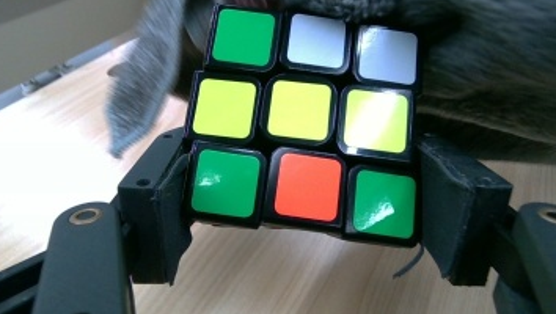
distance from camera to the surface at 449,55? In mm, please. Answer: about 93 mm
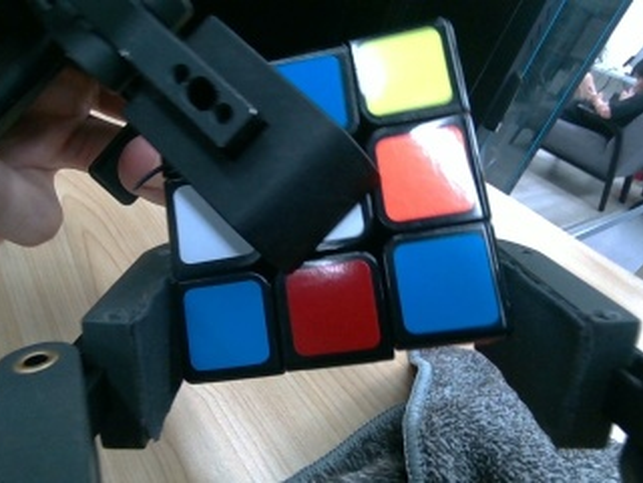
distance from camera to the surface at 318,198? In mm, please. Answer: about 75 mm
